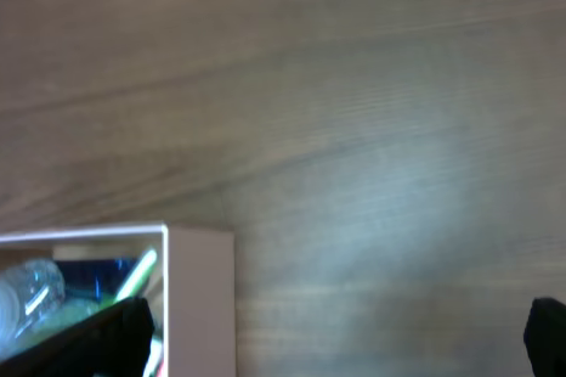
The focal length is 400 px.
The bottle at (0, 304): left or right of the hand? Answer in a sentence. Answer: To line up with the bottle at (0, 304), the gripper must shift left.
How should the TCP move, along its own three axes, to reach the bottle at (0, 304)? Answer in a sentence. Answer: In the end effector's own frame, reaching the bottle at (0, 304) takes a move of 7.9 in left, 3.8 in down and 4.3 in forward.
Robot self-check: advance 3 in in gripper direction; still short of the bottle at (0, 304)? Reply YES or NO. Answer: YES.
